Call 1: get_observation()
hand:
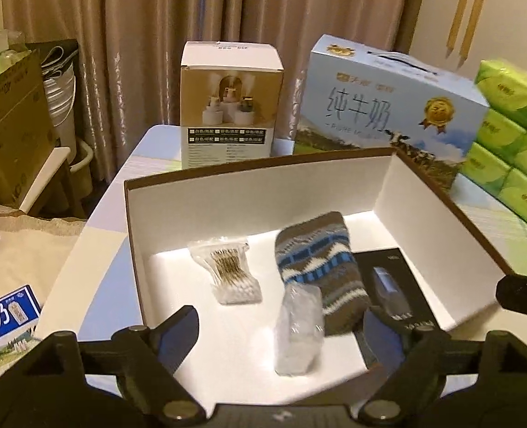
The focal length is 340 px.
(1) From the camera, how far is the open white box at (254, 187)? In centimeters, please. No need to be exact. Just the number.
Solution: 38
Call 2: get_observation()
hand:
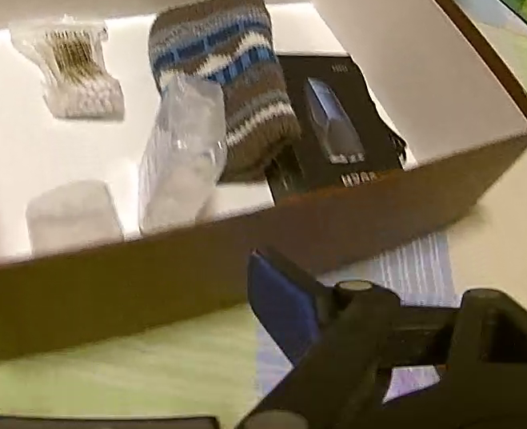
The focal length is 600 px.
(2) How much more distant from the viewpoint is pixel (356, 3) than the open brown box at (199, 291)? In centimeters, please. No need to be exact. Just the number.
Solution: 17
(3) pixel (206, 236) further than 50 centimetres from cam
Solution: No
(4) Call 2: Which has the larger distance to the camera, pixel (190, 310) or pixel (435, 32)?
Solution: pixel (435, 32)
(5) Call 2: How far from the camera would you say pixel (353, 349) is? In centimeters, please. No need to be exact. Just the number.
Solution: 9
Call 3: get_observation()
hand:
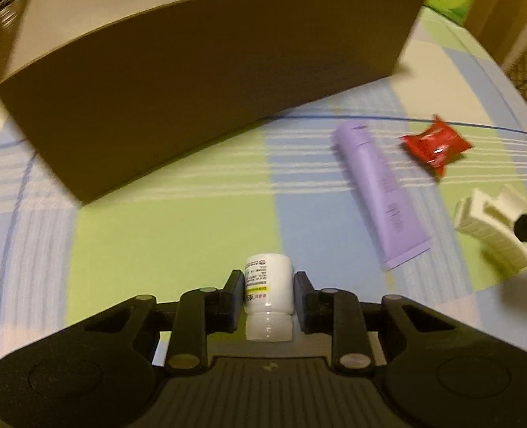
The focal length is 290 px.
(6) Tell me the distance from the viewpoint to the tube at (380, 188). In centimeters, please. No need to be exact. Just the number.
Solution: 19
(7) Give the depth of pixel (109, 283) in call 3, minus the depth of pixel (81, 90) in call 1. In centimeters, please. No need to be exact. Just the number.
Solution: -111
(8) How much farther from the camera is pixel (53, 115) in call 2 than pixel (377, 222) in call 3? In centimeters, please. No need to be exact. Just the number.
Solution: 18
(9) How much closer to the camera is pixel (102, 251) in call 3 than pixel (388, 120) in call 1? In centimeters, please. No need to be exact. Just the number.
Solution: 29
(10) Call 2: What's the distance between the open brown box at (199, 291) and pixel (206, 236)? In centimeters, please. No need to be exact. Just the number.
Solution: 7
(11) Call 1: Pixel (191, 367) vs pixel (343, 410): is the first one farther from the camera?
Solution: Yes
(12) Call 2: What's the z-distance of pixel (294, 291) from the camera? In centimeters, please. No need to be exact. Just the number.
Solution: 12
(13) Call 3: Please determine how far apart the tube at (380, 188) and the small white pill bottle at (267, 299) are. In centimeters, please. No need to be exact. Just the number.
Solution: 11
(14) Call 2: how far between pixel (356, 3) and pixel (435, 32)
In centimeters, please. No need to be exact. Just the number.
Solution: 9
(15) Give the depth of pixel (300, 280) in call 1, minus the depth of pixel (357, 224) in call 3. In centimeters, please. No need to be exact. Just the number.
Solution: 17
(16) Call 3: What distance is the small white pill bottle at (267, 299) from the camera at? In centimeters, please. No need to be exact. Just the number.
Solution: 13
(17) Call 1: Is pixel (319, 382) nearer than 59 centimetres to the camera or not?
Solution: Yes
